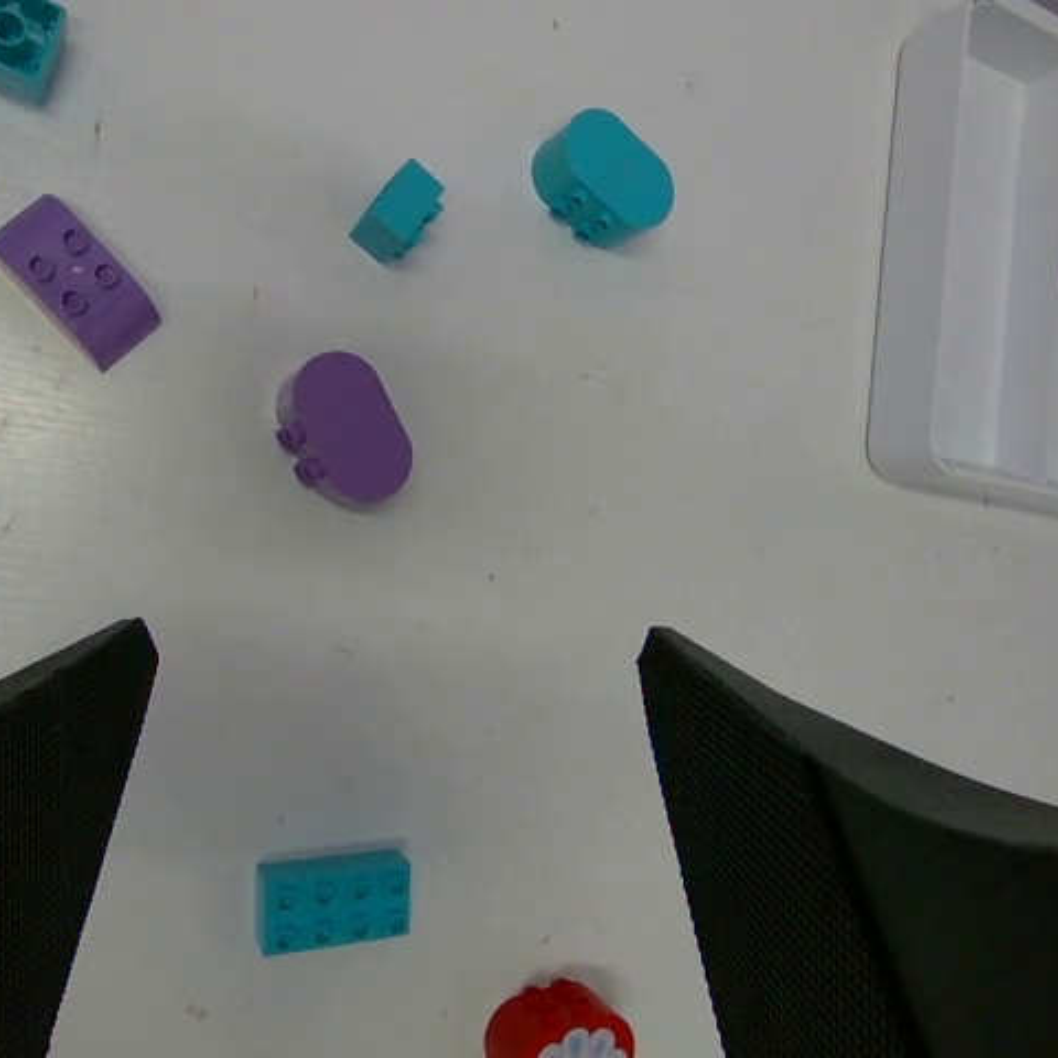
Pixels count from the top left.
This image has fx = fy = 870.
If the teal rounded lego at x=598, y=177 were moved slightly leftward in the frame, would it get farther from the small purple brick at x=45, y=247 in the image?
no
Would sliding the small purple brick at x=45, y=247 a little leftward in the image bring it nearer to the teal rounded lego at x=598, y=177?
no
